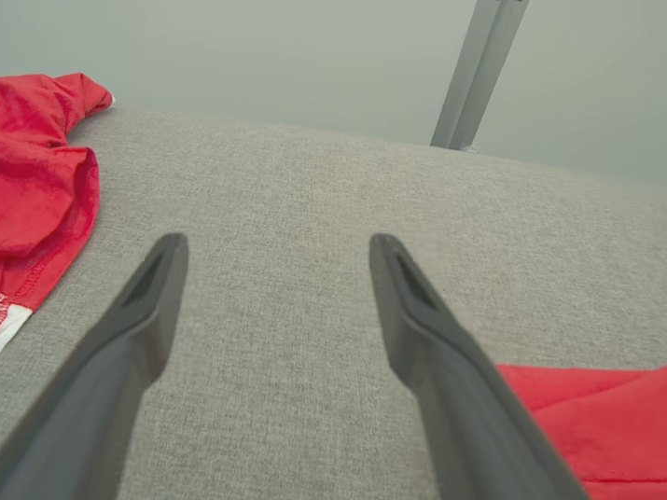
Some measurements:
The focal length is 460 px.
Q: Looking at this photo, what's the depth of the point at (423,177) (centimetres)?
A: Roughly 37.5 centimetres from the viewpoint.
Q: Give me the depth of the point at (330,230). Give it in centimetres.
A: Estimated at 28.9 centimetres.
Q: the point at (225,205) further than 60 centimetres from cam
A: no
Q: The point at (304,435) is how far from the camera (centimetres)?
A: Depth: 18.8 centimetres.
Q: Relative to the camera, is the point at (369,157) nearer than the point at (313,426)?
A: no
